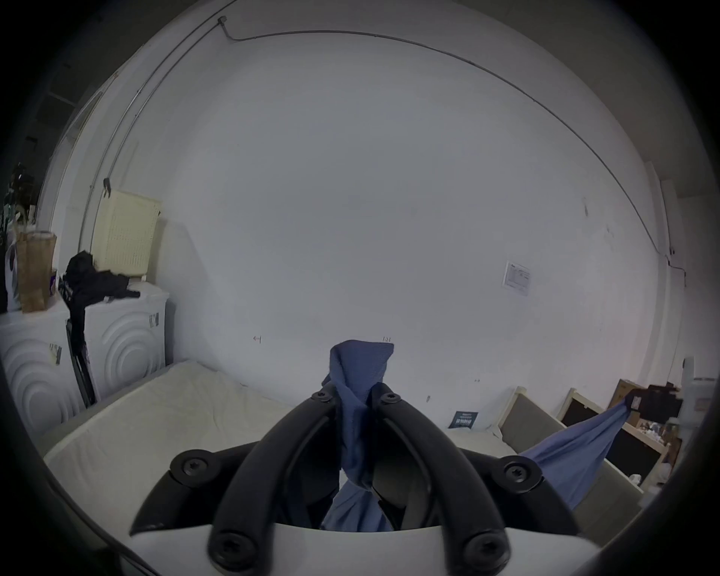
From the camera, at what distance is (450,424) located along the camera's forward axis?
1058 millimetres

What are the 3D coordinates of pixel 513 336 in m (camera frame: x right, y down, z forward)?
(0.902, 0.277, 1.031)

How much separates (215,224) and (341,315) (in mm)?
859

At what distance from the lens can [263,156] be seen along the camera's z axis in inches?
37.28

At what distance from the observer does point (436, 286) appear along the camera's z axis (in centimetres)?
100.7

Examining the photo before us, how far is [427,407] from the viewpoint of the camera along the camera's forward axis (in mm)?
1049

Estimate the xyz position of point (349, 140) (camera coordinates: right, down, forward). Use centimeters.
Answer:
(-5.8, -77.7, 94.6)

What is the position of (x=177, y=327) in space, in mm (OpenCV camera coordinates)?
(-1139, 240, 1004)

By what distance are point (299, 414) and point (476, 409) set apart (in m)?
1.403

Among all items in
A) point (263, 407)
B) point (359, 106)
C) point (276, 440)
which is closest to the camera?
point (276, 440)

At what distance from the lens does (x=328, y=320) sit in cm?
101.1

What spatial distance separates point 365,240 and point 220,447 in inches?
41.77

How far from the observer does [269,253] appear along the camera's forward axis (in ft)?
3.240

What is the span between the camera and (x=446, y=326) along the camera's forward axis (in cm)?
102.2

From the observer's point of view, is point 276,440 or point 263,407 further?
point 263,407

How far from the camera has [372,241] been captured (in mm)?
988

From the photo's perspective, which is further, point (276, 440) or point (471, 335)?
point (471, 335)

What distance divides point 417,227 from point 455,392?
925 mm

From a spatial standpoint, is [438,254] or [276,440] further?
[438,254]

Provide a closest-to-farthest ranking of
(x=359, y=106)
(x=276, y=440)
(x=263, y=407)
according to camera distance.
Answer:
(x=276, y=440), (x=263, y=407), (x=359, y=106)

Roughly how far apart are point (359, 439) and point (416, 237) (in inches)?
39.29

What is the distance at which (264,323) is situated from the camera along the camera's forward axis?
1008mm

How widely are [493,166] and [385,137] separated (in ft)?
2.141
